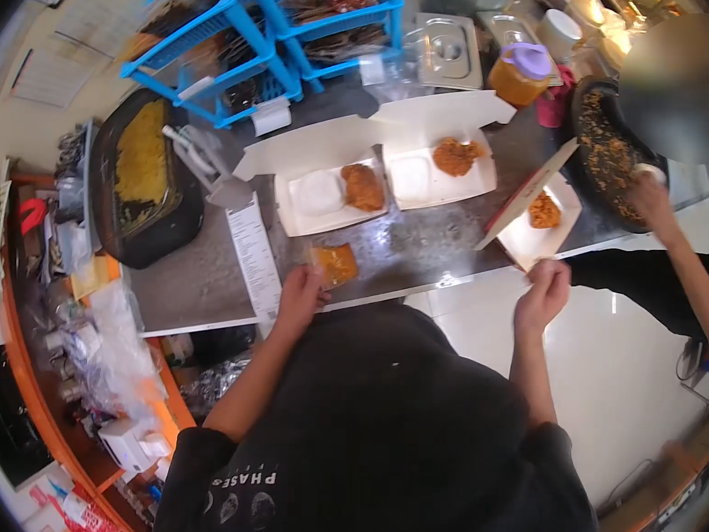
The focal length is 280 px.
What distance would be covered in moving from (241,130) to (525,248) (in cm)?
64.7

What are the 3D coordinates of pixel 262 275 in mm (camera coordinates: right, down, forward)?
(-189, 19, 556)

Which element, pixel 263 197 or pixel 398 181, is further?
pixel 263 197

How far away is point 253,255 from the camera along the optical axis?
0.557 meters

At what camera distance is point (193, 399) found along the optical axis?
105.9cm

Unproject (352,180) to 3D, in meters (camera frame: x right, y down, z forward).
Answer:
(-0.004, -0.149, 0.476)

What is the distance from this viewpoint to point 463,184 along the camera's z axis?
1.597 feet

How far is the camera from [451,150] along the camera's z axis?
437 millimetres

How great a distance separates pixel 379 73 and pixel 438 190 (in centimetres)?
25.2

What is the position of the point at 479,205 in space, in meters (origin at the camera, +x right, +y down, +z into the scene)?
(0.237, -0.115, 0.487)

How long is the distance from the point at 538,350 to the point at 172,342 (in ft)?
5.286

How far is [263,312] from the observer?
560 millimetres

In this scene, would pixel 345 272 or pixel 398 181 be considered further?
pixel 345 272

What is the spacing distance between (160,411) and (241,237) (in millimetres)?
674

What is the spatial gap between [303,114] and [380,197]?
0.873ft

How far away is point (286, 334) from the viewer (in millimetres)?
423

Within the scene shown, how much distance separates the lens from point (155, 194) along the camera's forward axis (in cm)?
56.2

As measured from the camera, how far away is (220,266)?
575mm

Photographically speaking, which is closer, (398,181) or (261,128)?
(398,181)

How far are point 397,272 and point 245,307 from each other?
323mm

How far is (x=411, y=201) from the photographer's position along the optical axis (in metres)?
0.470
